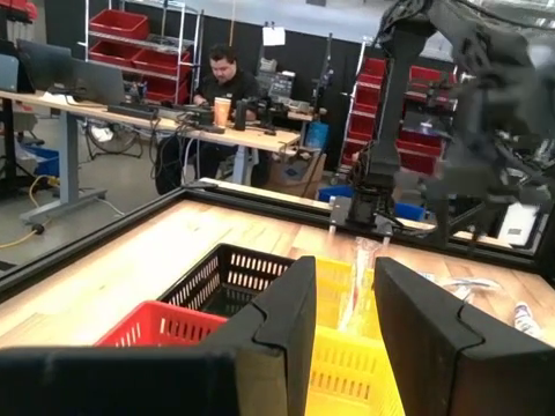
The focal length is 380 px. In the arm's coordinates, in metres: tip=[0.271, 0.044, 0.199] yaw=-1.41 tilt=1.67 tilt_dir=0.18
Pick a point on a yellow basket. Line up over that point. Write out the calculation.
Yellow basket: at (352, 379)
Where the gripper would land: below the picture
Offset right in the picture: about 0.057 m
Offset up in the picture: about 0.185 m
Picture right, in the arm's axes = (cos(yaw), sin(yaw)) = (cos(-1.41), sin(-1.41)) = (0.160, -0.987)
Picture up, in the arm's axes = (-sin(yaw), cos(yaw)) = (0.987, 0.160)
Move = offset right * picture right + offset up * picture up = 0.057 * (0.160, -0.987) + 0.185 * (0.987, 0.160) = (0.192, -0.027) m
Target = tip + move = (0.271, 0.044) + (0.192, -0.027) = (0.463, 0.017) m
Length of the move = sqrt(0.192^2 + (-0.027)^2) = 0.194 m
Lined up before moving (within 0.02 m)? 0.194 >= 0.02, so no
